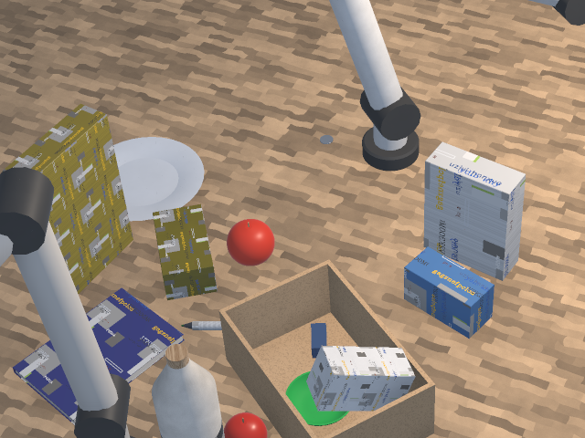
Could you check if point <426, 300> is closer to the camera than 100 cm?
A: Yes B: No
B

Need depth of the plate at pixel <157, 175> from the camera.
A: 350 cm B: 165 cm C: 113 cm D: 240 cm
D

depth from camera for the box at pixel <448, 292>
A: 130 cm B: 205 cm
B

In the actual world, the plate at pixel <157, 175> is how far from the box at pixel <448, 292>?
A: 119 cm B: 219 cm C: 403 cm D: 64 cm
D

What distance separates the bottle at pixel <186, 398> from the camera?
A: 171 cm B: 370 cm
A

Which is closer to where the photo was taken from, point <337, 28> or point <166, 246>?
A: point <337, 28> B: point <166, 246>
B

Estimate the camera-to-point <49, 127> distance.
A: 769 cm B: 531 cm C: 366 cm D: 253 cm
D

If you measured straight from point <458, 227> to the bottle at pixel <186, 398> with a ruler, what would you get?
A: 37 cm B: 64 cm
B

